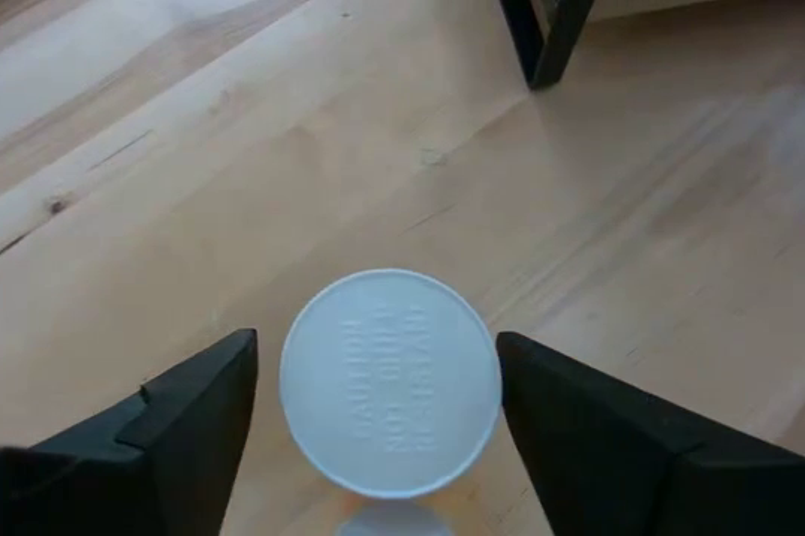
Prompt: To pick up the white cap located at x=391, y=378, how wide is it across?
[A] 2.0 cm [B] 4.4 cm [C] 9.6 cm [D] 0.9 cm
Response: [B]

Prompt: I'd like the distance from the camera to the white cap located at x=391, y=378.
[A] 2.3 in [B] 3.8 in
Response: [B]

